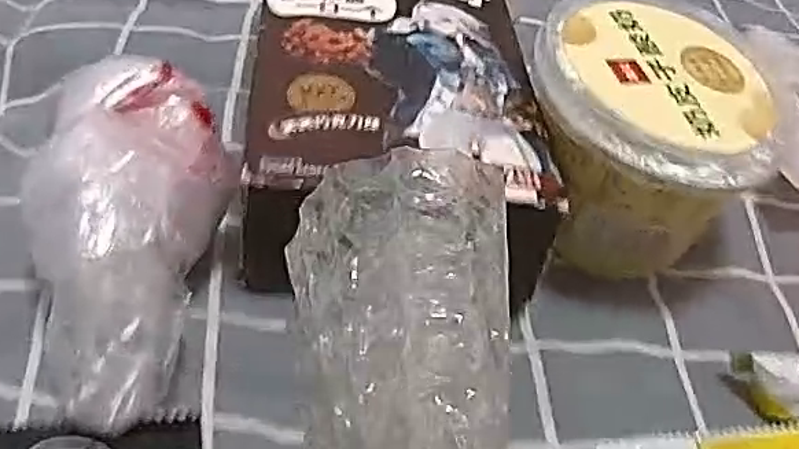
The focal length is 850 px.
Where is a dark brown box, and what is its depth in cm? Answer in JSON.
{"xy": [382, 47], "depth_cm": 26.1}
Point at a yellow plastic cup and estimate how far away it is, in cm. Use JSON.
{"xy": [656, 109], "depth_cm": 23.6}
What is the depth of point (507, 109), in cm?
25.4
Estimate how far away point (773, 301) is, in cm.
28.4
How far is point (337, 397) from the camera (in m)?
0.114
